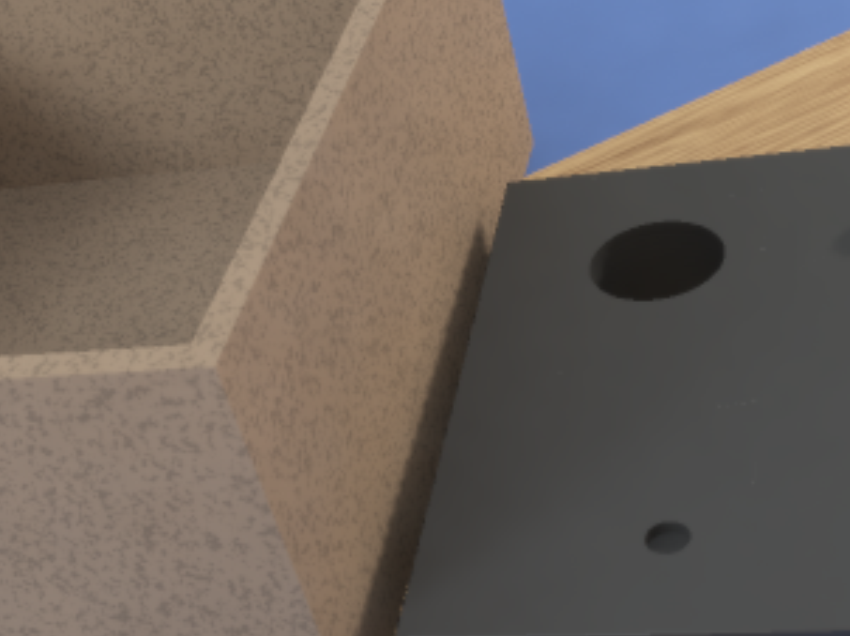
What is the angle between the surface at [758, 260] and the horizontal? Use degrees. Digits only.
0
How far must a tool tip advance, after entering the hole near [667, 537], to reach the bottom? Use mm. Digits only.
4
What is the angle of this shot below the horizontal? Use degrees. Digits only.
35
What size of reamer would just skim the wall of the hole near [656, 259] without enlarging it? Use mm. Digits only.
43
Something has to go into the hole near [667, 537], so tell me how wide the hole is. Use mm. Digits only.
12
